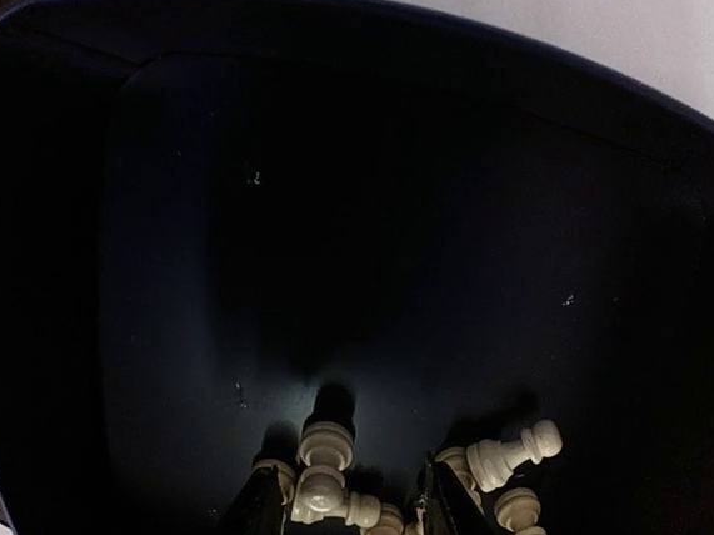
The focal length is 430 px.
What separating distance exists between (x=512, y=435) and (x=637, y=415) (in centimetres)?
4.3

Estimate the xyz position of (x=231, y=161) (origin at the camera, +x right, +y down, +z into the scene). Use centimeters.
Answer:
(-3.1, -2.7, 10.3)

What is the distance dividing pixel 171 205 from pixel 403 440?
0.095m

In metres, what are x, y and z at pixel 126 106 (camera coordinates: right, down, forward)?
(-0.062, -0.043, 0.099)

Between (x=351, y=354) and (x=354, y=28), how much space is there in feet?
0.276

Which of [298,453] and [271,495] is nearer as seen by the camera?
[271,495]

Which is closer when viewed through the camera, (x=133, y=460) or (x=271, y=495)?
(x=271, y=495)

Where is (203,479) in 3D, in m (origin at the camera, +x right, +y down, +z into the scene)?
(-0.053, 0.073, 0.129)

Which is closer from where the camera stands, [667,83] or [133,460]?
[667,83]

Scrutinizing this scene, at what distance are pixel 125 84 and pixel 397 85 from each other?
72 mm

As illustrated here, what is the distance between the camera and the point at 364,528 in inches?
4.88

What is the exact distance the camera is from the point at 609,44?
0.312 feet

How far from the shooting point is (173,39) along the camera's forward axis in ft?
0.244

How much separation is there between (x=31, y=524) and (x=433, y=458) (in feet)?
0.396

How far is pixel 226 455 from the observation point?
12.6cm

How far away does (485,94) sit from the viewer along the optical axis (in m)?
0.090

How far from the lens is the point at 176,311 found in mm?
114

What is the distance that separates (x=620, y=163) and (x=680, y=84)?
1.46 inches

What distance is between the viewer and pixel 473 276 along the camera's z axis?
0.362 feet

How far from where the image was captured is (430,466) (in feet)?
0.296

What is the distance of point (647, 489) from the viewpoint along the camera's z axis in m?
0.101
